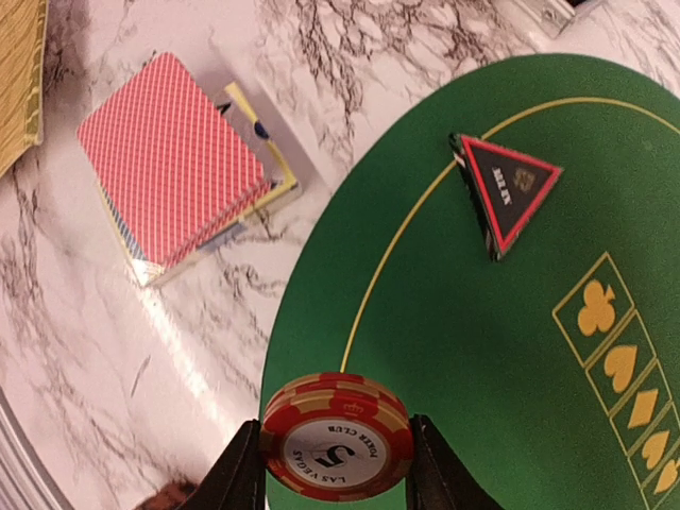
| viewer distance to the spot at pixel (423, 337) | 17 centimetres. |
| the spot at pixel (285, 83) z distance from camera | 19 centimetres. |
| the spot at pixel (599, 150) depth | 18 centimetres. |
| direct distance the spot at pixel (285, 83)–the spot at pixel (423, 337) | 15 centimetres. |
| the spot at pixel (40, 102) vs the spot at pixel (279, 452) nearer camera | The spot at pixel (279, 452). |
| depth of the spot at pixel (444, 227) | 18 centimetres. |
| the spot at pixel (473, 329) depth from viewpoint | 17 centimetres. |
